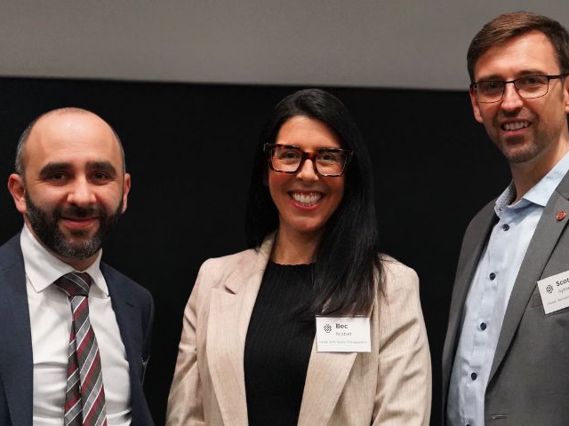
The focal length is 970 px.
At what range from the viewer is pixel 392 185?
3.73 metres

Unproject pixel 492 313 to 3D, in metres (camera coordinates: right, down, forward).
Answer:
(0.52, 0.25, 2.43)

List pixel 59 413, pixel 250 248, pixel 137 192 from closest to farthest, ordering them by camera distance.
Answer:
pixel 59 413 < pixel 250 248 < pixel 137 192

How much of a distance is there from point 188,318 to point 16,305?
1.63ft

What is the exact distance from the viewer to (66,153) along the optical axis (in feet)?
7.57

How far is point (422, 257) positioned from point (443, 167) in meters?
0.36

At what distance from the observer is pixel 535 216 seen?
2.49 m

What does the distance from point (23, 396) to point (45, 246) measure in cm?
38

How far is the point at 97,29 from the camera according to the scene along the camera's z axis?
3.69 m

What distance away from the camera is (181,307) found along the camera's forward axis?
370 cm

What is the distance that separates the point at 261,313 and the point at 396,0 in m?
1.81

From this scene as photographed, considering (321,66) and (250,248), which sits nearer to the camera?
(250,248)

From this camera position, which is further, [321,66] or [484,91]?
[321,66]

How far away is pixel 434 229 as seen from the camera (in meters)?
3.75

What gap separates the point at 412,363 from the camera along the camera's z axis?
239 cm

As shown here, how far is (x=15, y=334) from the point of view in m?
2.24

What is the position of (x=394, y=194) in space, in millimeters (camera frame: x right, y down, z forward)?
(423, -70, 3727)

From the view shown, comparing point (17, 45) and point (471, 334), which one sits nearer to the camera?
point (471, 334)

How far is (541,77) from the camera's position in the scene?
2.44 m

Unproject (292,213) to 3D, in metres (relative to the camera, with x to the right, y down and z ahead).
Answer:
(0.02, 0.00, 2.49)

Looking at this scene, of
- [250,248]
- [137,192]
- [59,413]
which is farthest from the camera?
[137,192]

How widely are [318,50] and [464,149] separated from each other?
2.25 feet

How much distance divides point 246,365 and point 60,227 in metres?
0.56
